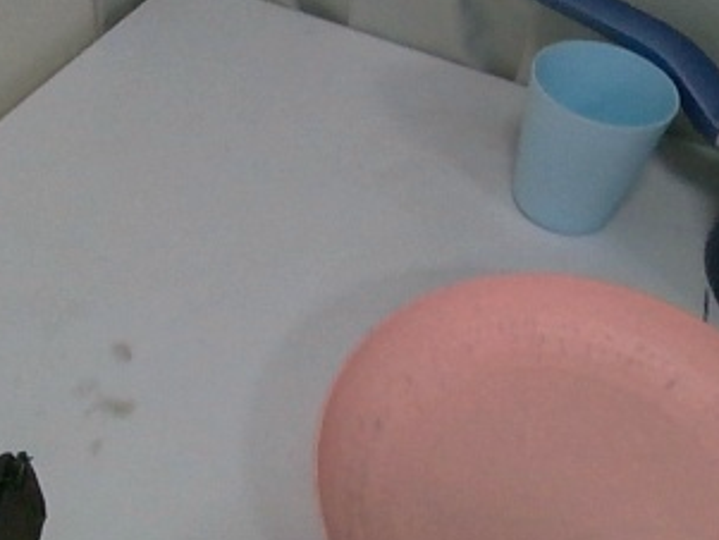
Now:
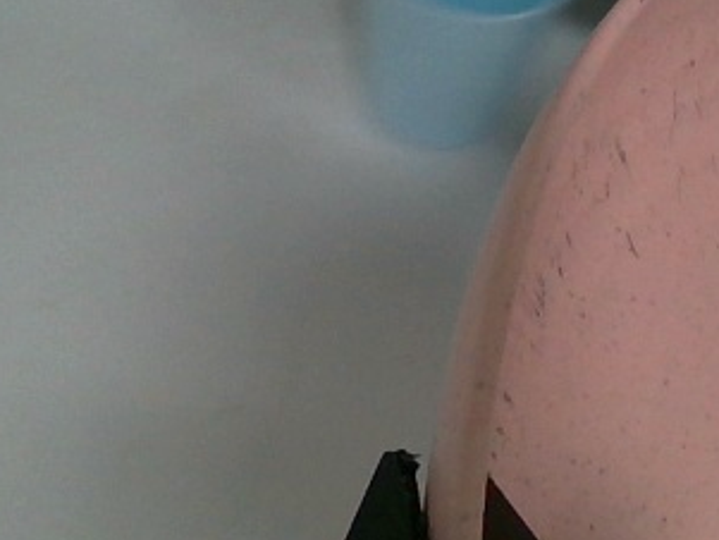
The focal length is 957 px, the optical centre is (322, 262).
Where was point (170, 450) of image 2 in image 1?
[338, 363]
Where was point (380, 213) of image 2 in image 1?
[511, 262]
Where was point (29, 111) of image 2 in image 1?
[283, 155]
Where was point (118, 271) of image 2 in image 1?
[324, 256]
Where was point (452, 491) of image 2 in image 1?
on the gripper
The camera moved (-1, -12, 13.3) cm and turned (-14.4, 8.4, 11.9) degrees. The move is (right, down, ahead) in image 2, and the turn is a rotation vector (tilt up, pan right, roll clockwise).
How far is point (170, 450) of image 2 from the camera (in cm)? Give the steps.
Match in image 1: (338, 363)
Lens distortion: small
Without the rotation = (338, 363) rotated by (14.4, -8.4, -11.9) degrees = (193, 132)
Shift in y = 132 - 450 = -318 px
Pixels from centre = 132 - 262 = -130 px
Depth = (focal length · move down - pixels from centre · move ahead) / shift = (957 · (-12) - (-130) · 13.3) / (-318) = (-11484 - (-1729)) / (-318) = -9755 / (-318) = 30.7 cm
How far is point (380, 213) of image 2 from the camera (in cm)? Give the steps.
Match in image 1: (511, 262)
Lens distortion: small
Without the rotation = (511, 262) rotated by (14.4, -8.4, -11.9) degrees = (343, -6)
Shift in y = -6 - 213 = -219 px
Pixels from centre = -6 - 262 = -268 px
Depth = (focal length · move down - pixels from centre · move ahead) / shift = (957 · (-12) - (-268) · 13.3) / (-219) = (-11484 - (-3564.4)) / (-219) = -7919.6 / (-219) = 36.2 cm
